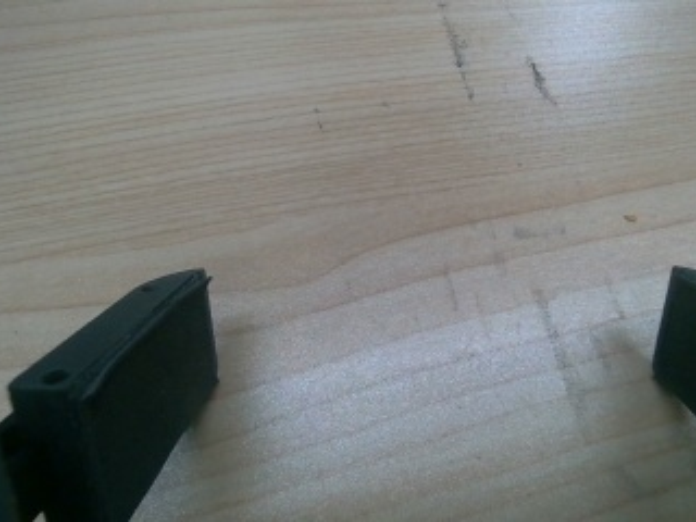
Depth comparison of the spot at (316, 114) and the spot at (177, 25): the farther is the spot at (177, 25).
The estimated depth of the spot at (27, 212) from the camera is 4.9 inches.
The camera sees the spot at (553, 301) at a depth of 4.0 inches.
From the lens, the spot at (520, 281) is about 4.1 inches away.
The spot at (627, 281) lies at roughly 4.0 inches from the camera.
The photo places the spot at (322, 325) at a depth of 4.1 inches.
